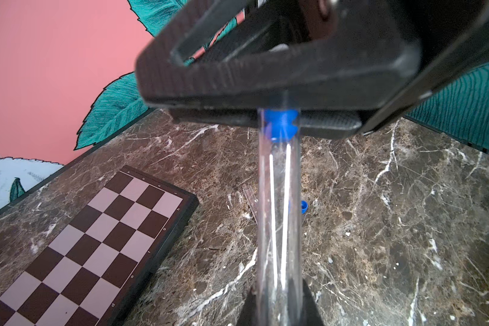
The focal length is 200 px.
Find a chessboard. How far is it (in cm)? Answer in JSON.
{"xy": [61, 311], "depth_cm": 23.8}
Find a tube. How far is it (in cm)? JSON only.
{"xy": [278, 294], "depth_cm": 6.5}
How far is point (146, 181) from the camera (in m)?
0.335
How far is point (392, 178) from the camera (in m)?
0.388
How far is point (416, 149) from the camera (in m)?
0.428
